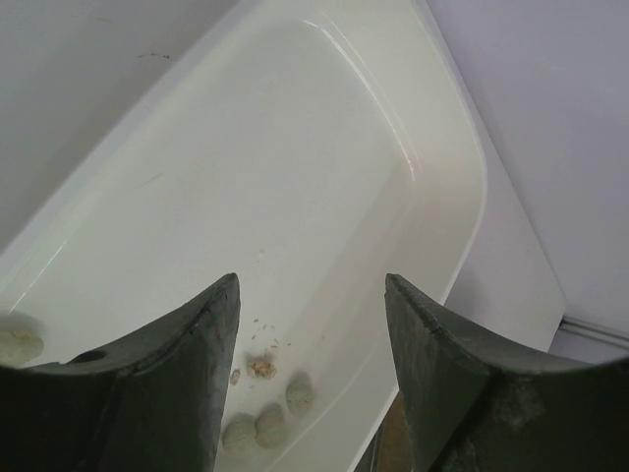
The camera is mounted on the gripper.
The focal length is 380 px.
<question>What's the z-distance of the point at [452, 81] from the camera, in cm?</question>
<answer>38.2 centimeters</answer>
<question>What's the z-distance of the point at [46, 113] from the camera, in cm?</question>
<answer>24.8 centimeters</answer>
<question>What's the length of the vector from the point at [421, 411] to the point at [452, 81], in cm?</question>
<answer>36.3 centimeters</answer>
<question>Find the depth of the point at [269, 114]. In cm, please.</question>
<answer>34.3 centimeters</answer>
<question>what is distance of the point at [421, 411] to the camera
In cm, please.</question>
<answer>10.1 centimeters</answer>
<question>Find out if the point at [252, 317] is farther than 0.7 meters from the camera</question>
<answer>No</answer>
